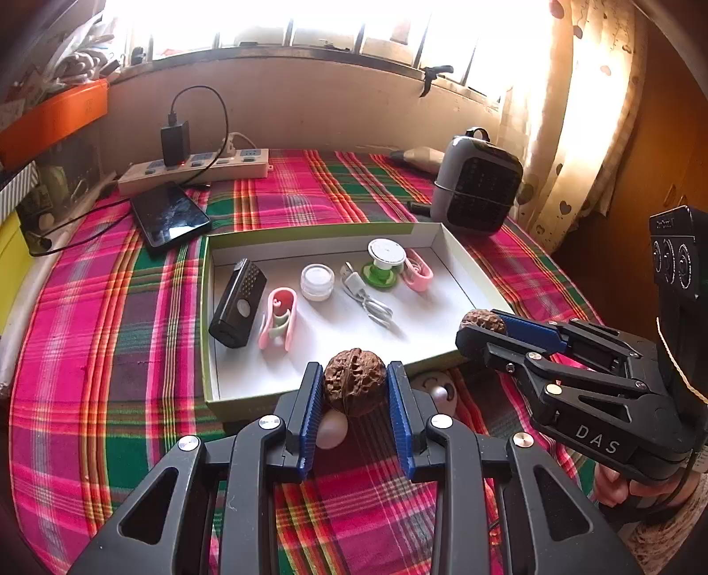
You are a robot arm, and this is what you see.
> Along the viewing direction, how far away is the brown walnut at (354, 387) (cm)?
~10.8 cm.
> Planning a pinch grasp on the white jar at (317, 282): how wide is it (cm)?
~2.8 cm.
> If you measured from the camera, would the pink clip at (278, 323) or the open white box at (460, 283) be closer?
The pink clip.
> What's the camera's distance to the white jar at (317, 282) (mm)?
~212 mm.
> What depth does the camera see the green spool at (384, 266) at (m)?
~0.236 m.
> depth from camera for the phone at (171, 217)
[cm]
~25.2 cm.
